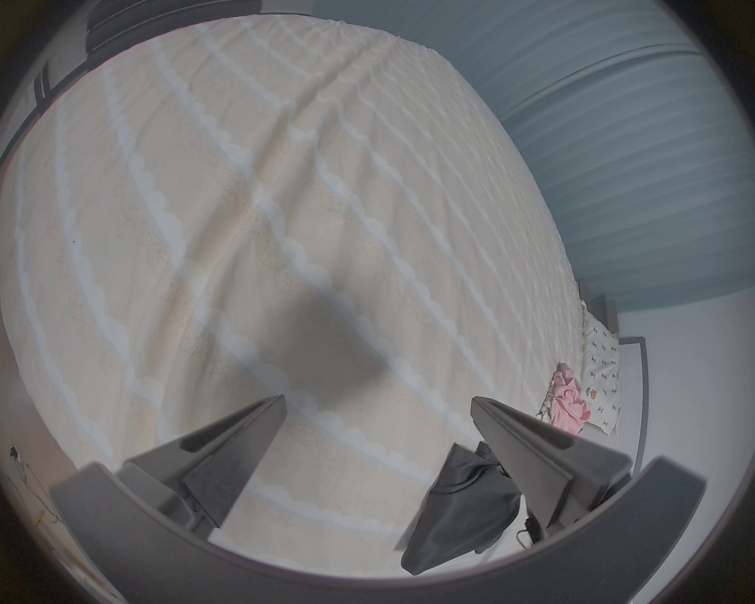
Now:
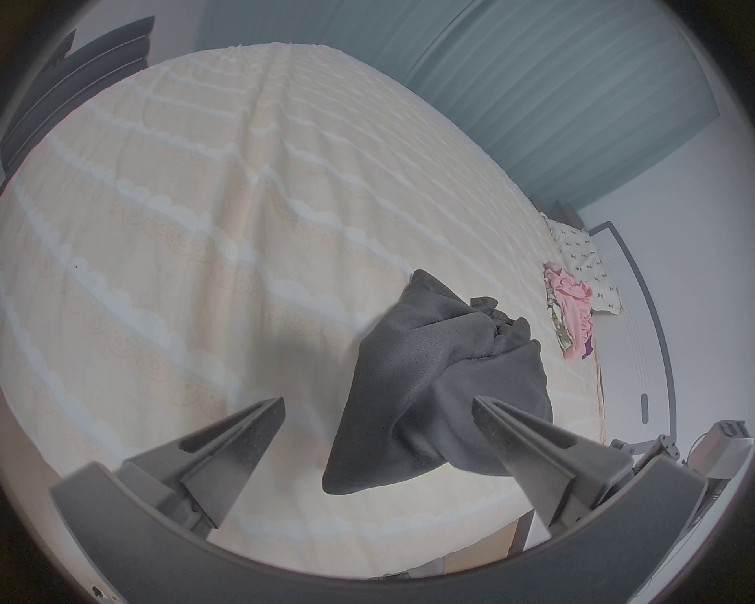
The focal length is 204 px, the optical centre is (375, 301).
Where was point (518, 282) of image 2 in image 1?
[518, 384]
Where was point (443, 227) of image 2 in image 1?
[461, 310]
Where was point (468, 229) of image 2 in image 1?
[491, 316]
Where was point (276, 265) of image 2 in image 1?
[236, 320]
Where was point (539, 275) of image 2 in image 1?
[547, 376]
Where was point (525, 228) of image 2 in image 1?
[558, 318]
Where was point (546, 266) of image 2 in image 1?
[560, 367]
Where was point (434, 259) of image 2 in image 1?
[428, 348]
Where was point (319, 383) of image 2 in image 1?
hidden
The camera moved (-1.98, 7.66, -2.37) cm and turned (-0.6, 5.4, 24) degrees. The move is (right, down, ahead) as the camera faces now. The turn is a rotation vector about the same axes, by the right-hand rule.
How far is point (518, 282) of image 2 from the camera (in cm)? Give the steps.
In image 1: (518, 384)
Lens distortion: too large to triangulate
Depth ≈ 37.1 cm
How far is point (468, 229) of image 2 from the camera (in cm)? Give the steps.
In image 1: (491, 316)
Lens distortion: too large to triangulate
Depth ≈ 32.4 cm
